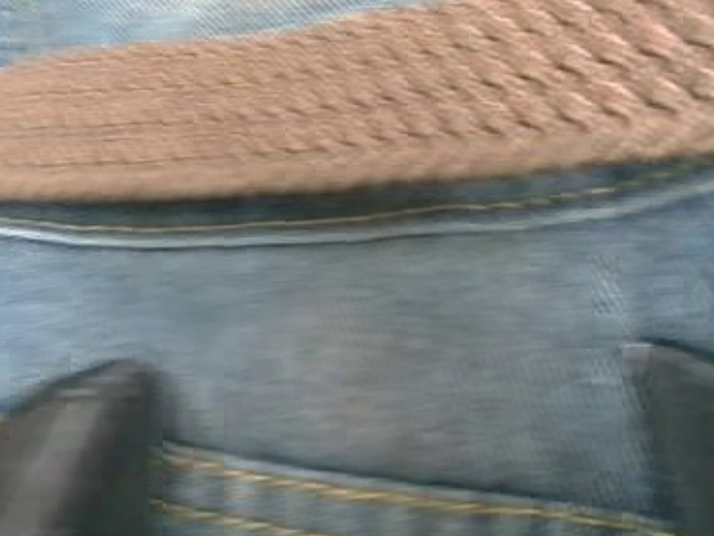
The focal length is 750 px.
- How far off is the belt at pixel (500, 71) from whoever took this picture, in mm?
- Approx. 99 millimetres.
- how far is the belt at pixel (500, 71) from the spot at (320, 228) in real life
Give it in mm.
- Approx. 33 millimetres.
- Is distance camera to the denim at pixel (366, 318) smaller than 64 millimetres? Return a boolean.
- False
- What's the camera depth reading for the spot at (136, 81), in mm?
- Approx. 115 millimetres.
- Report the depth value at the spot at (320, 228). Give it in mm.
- Approx. 109 millimetres.
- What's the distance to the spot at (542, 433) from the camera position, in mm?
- Approx. 94 millimetres.
